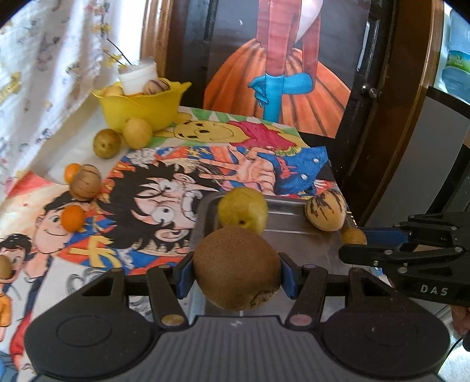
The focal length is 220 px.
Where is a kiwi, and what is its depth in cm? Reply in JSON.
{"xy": [236, 272], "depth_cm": 11.1}
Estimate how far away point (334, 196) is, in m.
0.237
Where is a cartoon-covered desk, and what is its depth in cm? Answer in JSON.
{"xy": [164, 182], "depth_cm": 29.6}
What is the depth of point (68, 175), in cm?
24.5
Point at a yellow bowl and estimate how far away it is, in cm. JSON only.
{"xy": [141, 107], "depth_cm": 34.2}
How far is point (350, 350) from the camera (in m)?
0.042
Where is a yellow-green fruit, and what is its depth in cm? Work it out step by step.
Position in the image: (243, 209)
Opposite edges: (218, 204), (268, 213)
Apparent span = √((268 - 218)² + (213 - 204)²) = 51 px
True span ≈ 5.1 cm
Distance = focal length · true span / apparent span = 220 · 5.1 / 51 = 22.0 cm
